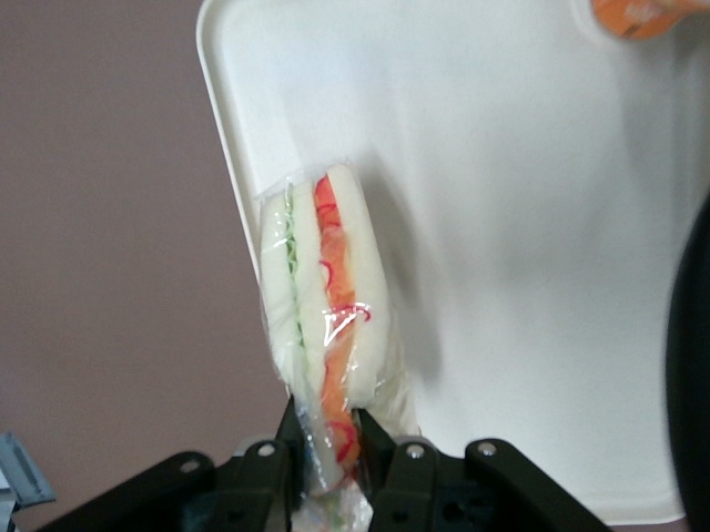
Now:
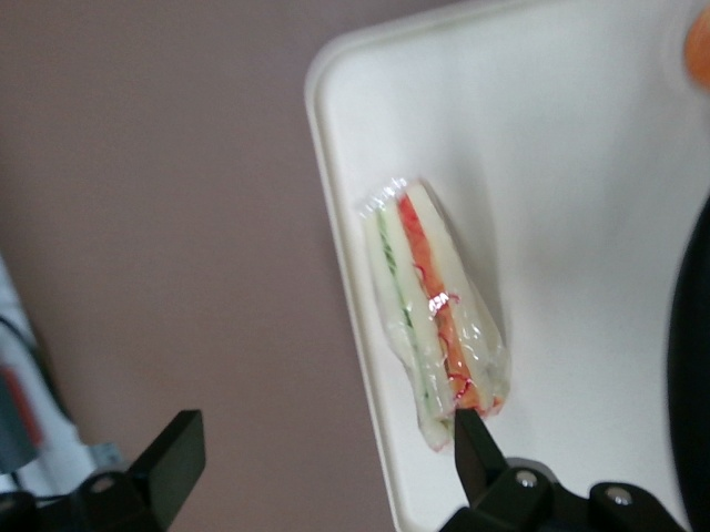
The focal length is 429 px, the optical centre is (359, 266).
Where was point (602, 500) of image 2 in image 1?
on the gripper
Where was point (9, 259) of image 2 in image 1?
out of view
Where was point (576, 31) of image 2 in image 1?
out of view
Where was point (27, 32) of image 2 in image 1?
out of view
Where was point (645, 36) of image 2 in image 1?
out of view
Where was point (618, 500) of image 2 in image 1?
on the gripper
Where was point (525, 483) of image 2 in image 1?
on the gripper
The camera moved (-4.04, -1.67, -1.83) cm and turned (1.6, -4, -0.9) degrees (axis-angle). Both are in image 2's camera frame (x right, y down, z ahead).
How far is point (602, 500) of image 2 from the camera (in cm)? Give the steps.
Same point in image 1: it moves with the camera, so can't triangulate
Estimated depth ≈ 8.8 cm
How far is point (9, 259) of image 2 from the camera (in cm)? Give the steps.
Same point in image 1: out of view, so can't triangulate
Estimated depth ≈ 35.7 cm
